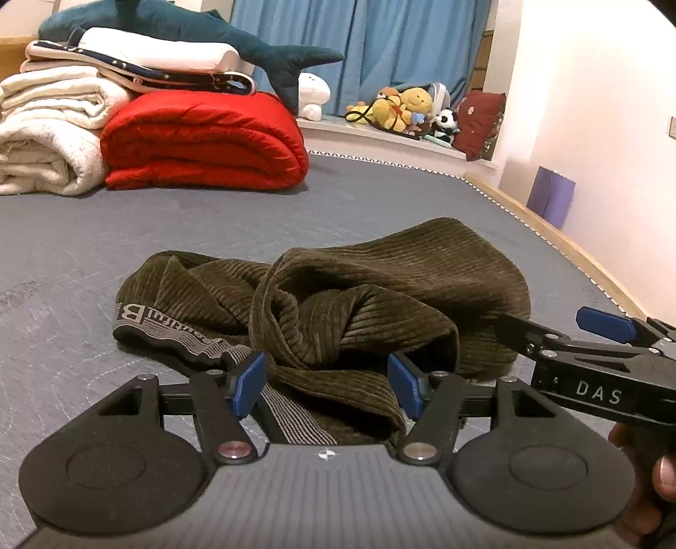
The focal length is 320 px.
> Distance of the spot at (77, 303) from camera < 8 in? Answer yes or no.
No.
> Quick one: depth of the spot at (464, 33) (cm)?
~143.7 cm.
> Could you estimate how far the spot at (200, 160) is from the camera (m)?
~0.586 m.
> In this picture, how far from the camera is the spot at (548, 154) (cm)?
~126.3 cm.
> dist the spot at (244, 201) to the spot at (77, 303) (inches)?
~16.4 in.
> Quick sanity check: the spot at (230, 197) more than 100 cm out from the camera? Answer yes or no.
No.
